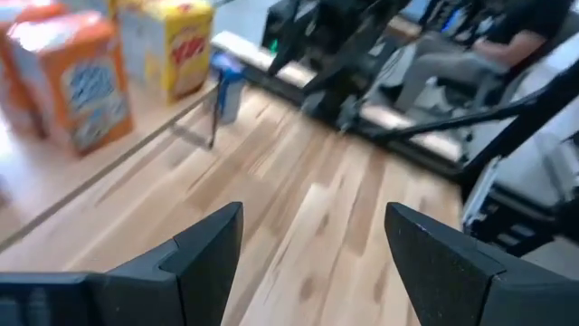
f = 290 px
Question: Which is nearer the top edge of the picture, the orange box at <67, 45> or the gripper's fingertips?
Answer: the orange box at <67, 45>

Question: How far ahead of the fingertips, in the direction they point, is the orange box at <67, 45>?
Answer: ~0.159m

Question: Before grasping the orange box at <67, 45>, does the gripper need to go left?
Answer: yes

